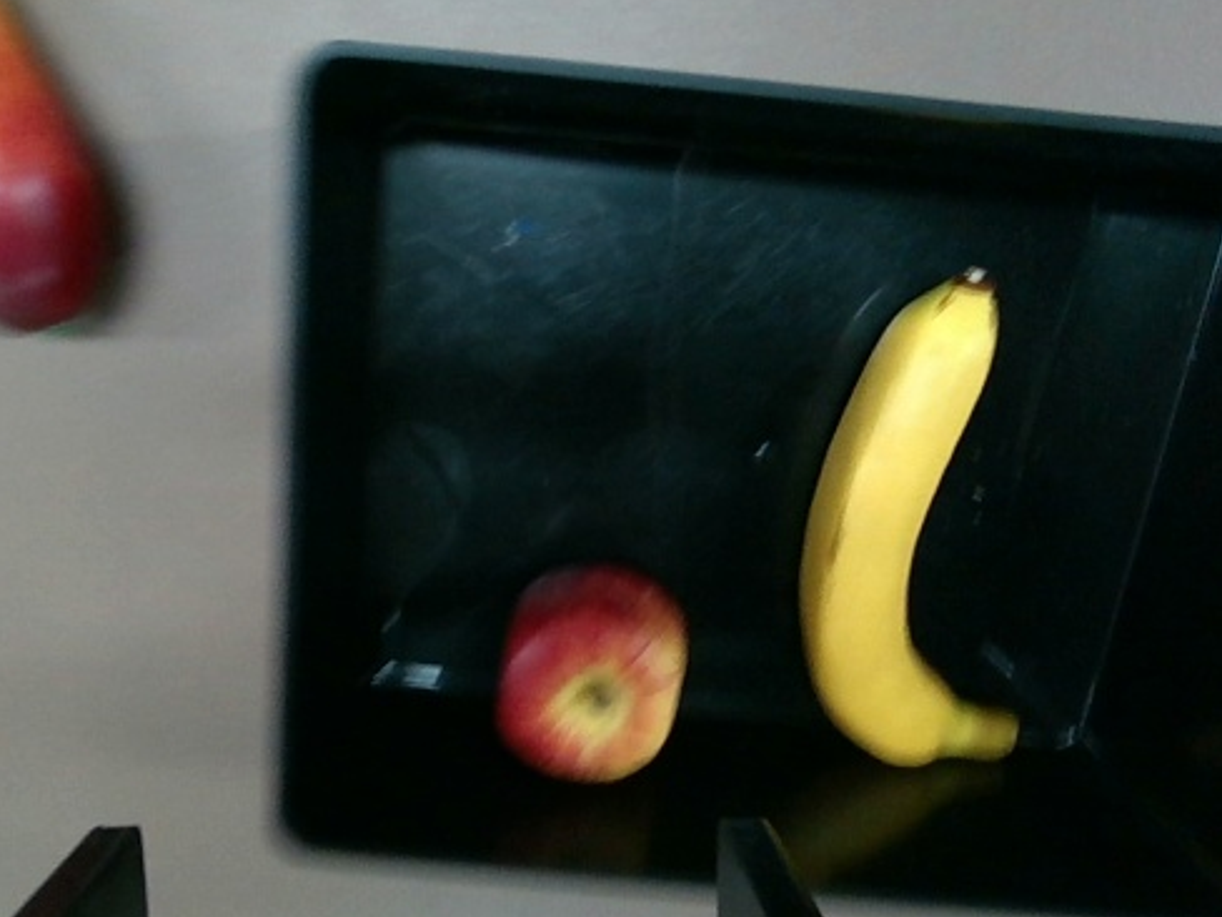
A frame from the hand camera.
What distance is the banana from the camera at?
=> Estimated at 32.8 centimetres.
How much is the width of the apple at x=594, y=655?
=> Close to 6.1 centimetres.
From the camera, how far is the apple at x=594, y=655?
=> Around 32.8 centimetres.
